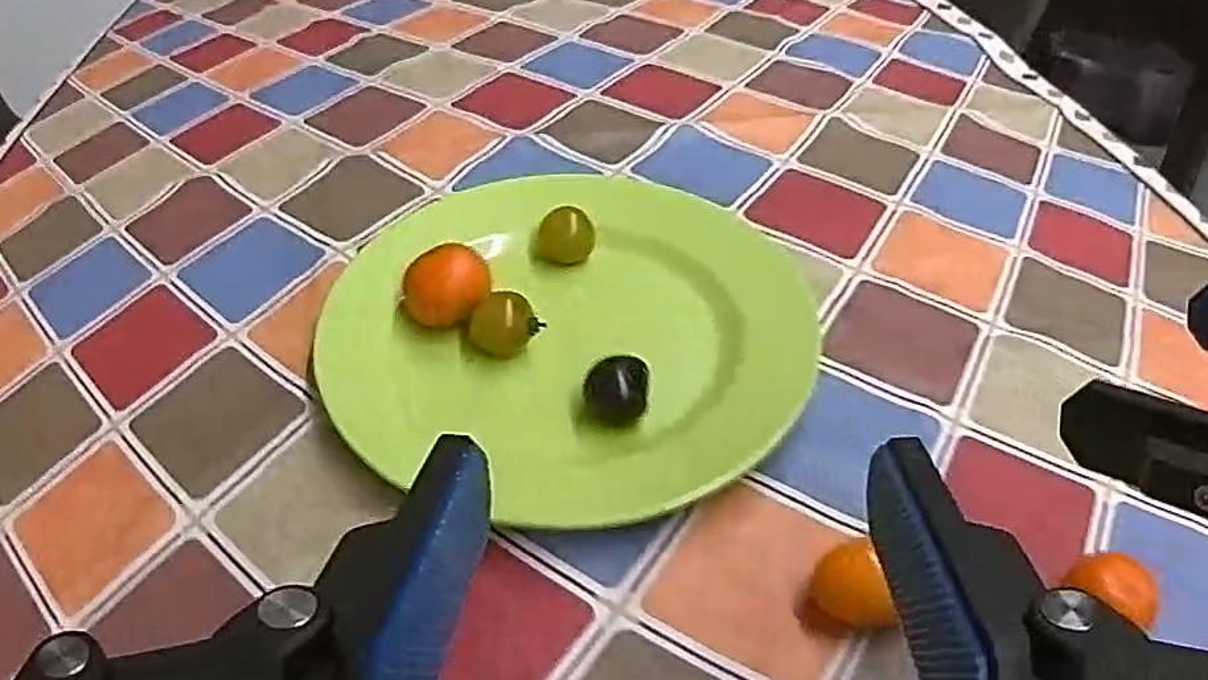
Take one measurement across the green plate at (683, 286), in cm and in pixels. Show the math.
Actual size ~ 21.6 cm
Opposite edges: (313, 352), (818, 352)
Size in pixels = 818 - 313 = 505 px
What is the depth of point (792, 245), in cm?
43.4
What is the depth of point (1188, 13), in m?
2.164
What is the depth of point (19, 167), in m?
0.465
